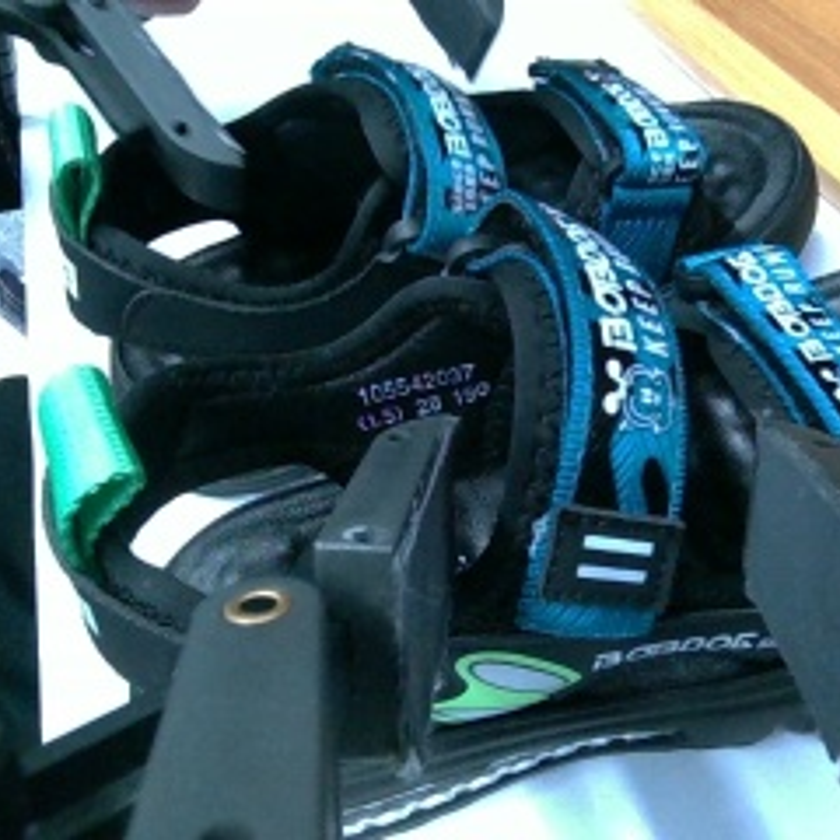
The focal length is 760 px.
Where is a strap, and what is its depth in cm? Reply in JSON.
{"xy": [628, 131], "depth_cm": 16.1}
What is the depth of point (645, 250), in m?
0.178
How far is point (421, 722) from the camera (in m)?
0.077
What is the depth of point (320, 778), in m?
0.049
